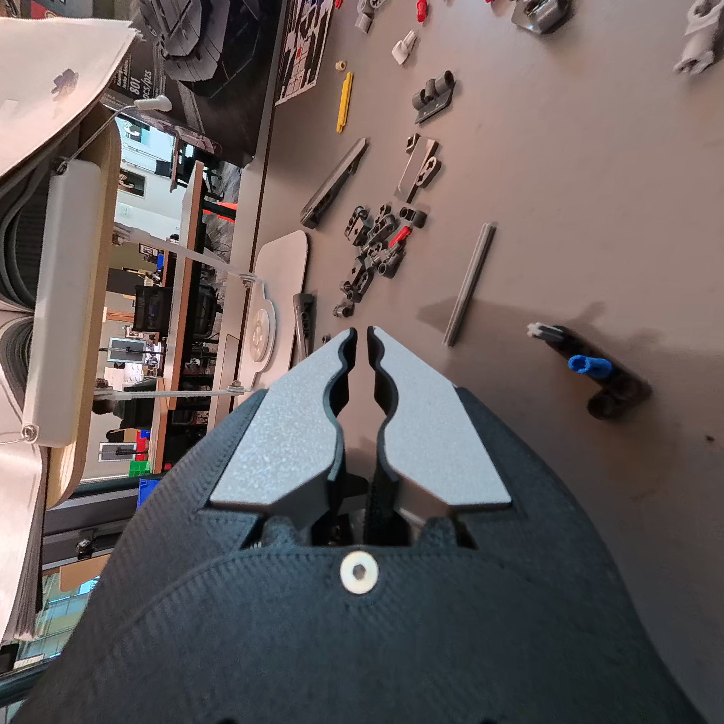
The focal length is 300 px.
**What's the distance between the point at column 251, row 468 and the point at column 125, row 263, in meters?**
5.237 m.

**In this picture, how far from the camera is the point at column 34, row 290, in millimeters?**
223 mm.

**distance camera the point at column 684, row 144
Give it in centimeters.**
8.6 cm.

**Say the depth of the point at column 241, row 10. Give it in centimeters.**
42.4 cm.

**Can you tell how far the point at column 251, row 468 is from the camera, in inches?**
2.8 in.

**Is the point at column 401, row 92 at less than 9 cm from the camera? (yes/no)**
No.

